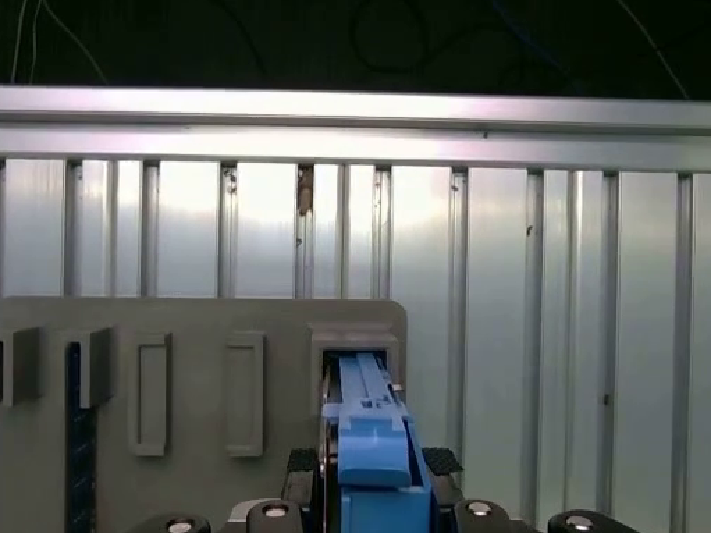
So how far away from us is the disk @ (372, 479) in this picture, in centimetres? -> 12 cm
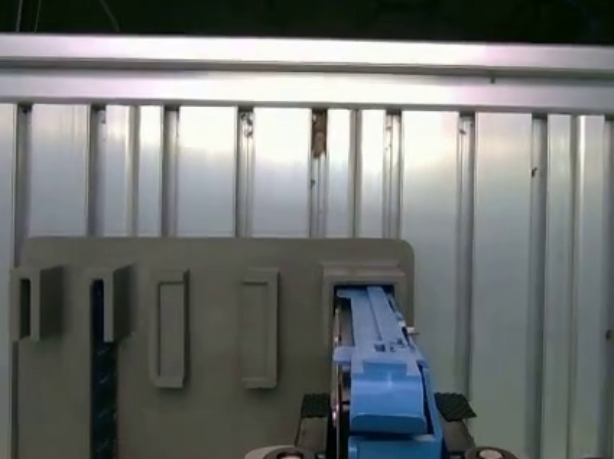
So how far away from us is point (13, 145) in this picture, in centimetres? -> 32 cm
